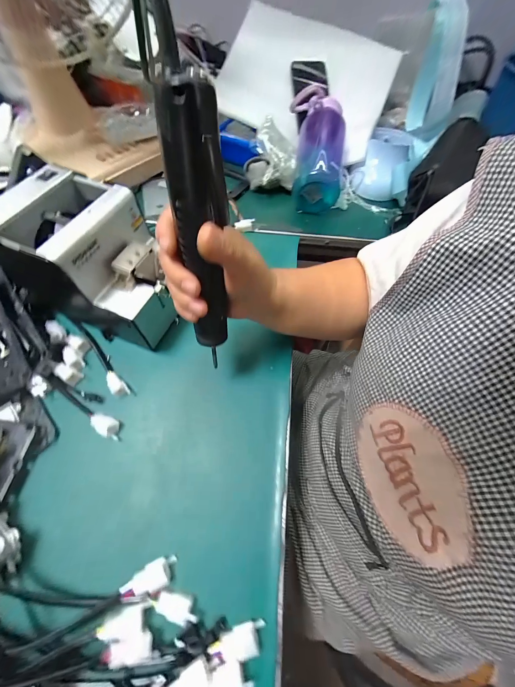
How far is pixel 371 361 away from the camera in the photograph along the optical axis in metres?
0.28

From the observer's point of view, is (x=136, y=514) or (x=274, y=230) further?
(x=274, y=230)

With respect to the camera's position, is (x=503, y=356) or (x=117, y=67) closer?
(x=503, y=356)

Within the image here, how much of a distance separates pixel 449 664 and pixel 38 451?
21.38 inches

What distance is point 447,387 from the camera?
0.21 m

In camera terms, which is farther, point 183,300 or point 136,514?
point 136,514

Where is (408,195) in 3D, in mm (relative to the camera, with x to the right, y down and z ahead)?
(286, -280, 489)

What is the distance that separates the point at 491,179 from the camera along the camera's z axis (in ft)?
0.69

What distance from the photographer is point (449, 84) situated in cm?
56.3

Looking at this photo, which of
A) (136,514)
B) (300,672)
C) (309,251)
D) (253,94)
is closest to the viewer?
(136,514)

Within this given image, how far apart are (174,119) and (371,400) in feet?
0.92

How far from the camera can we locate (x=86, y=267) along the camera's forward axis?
0.904 feet

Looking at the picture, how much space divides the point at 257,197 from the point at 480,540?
590 millimetres

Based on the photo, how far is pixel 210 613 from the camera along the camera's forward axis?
23.5cm

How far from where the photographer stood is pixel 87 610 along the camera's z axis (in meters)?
0.22

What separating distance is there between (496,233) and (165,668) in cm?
43.6

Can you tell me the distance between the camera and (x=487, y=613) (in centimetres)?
17.3

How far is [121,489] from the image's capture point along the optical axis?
0.930 ft

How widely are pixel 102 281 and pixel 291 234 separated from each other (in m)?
0.33

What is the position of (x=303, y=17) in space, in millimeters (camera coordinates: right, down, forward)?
(102, -720, 572)

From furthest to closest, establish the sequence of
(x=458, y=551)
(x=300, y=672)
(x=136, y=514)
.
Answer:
(x=300, y=672) → (x=136, y=514) → (x=458, y=551)

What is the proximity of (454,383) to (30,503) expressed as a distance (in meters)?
0.43

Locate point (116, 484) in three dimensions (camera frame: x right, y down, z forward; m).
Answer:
(-0.155, 0.156, 0.285)
